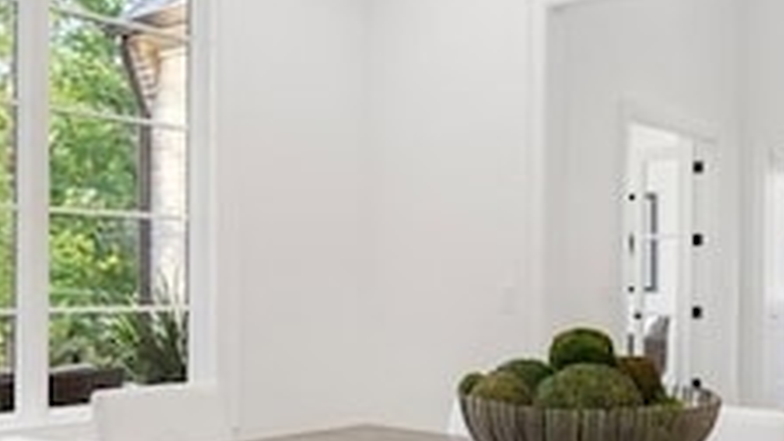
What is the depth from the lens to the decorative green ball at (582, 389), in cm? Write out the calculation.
Edges: (534, 395), (641, 393)
Real size across the line of sight ≈ 18.3 cm
Size in the image = sqrt((641 - 534)^2 + (395 - 393)^2) = 107 px
Focal length ≈ 1050 px
Distance = focal length * real size / size in the image = 1050 * 18.3 / 107 = 179.6 cm
